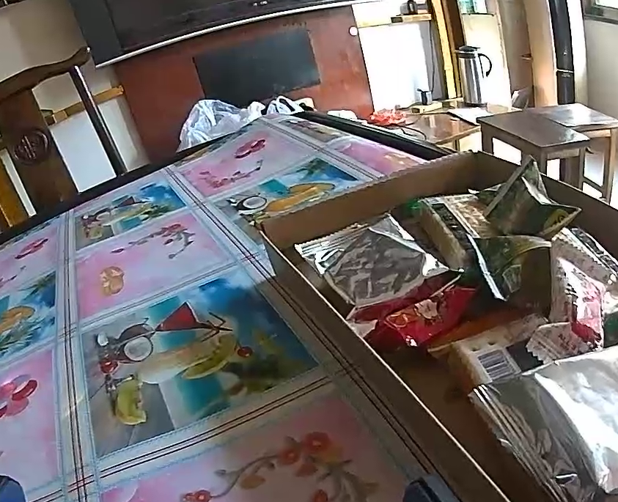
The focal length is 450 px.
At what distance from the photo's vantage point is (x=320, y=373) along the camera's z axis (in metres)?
0.229

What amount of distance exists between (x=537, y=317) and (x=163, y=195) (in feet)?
1.418

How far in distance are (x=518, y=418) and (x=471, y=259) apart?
113 mm

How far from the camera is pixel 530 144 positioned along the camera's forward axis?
4.288ft

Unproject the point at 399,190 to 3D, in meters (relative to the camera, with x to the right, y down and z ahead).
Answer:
(0.069, -0.046, 0.335)

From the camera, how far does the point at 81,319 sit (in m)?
0.309

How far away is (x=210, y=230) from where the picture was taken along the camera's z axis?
0.401 m

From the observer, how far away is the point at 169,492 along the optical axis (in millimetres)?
174

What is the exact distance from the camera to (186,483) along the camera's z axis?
0.583 feet

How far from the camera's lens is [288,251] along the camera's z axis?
30.3 cm

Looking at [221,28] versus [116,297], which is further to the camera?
[221,28]

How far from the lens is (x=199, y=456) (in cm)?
19.1

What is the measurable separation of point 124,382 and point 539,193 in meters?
0.277

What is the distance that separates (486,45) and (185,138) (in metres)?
1.832

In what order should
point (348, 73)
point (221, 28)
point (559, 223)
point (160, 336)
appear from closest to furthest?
point (559, 223)
point (160, 336)
point (221, 28)
point (348, 73)

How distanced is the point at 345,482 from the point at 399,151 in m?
0.381

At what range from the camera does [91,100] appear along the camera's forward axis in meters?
1.013

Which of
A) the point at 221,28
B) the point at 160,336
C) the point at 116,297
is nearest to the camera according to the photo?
the point at 160,336

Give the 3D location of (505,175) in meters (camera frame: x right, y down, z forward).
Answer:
(0.160, -0.067, 0.339)

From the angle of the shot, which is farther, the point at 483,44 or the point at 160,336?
the point at 483,44

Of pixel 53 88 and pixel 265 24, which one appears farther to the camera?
pixel 265 24

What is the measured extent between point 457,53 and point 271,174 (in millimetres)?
2026

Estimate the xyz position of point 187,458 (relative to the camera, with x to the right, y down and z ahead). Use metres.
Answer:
(-0.056, 0.097, 0.190)
